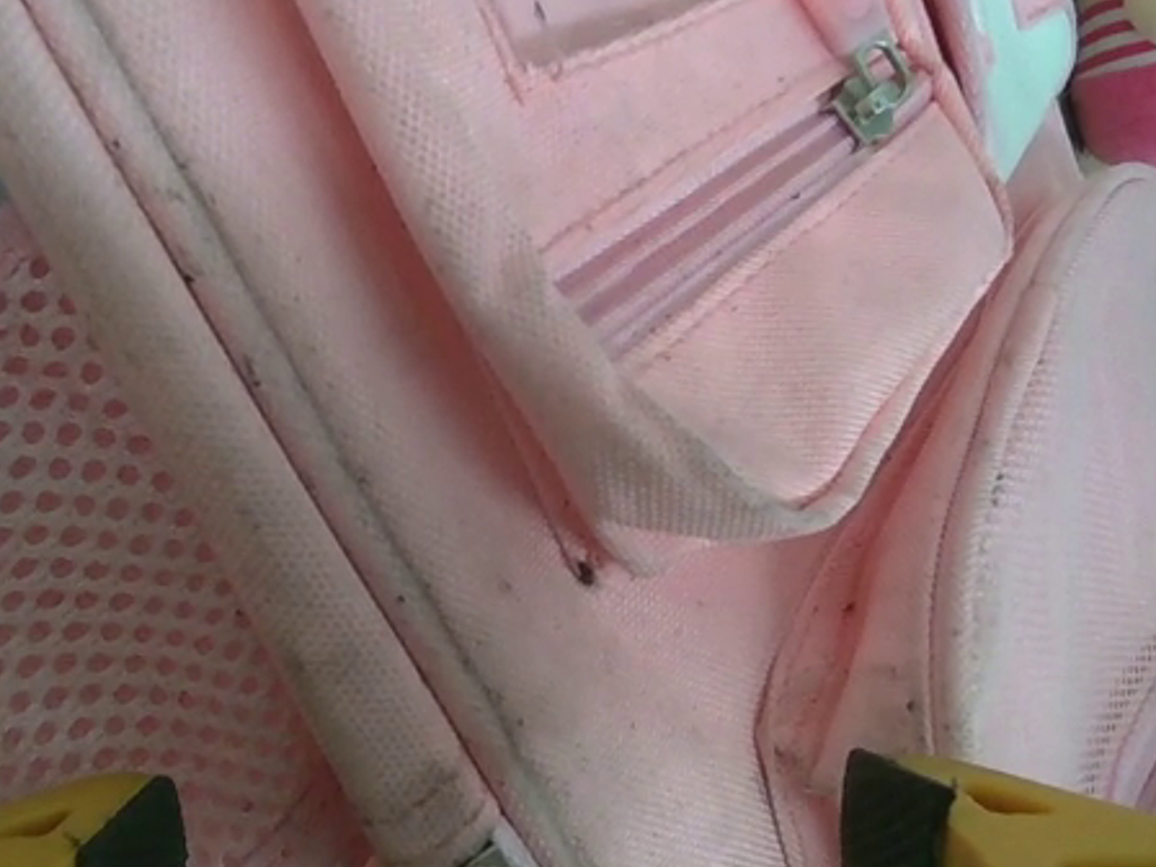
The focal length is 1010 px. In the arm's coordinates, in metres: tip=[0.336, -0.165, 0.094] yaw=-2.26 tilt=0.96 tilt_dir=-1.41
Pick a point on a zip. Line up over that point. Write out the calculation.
Zip: pixel (643, 277)
Where the gripper would land: (463, 797)
Error right in the picture ≈ 0.018 m
Error up in the picture ≈ 0.056 m
Picture right, in the arm's axes = (cos(yaw), sin(yaw)) = (cos(-2.26), sin(-2.26)) = (-0.636, -0.772)
Picture up, in the arm's axes = (-sin(yaw), cos(yaw)) = (0.772, -0.636)
Move = error right · picture right + error up · picture up = 0.018 · (-0.636, -0.772) + 0.056 · (0.772, -0.636) = (0.032, -0.050) m
Goal = tip + move = (0.336, -0.165) + (0.032, -0.050) = (0.368, -0.215) m
Length of the move = √(0.032² + (-0.050)²) = 0.059 m
Lined up before the move (within 0.02 m)? 0.059 ≥ 0.02, so no
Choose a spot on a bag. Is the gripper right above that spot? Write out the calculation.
Bag: pixel (401, 380)
Where the gripper would land: (463, 797)
Error right in the picture ≈ -0.015 m
Error up in the picture ≈ 0.038 m
Picture right, in the arm's axes = (cos(yaw), sin(yaw)) = (cos(-2.26), sin(-2.26)) = (-0.636, -0.772)
Picture up, in the arm's axes = (-sin(yaw), cos(yaw)) = (0.772, -0.636)
Move = error right · picture right + error up · picture up = -0.015 · (-0.636, -0.772) + 0.038 · (0.772, -0.636) = (0.039, -0.013) m
Goal = tip + move = (0.336, -0.165) + (0.039, -0.013) = (0.375, -0.178) m
Length of the move = √(0.039² + (-0.013)²) = 0.041 m
Lined up (within 0.02 m)? 0.041 ≥ 0.02, so no
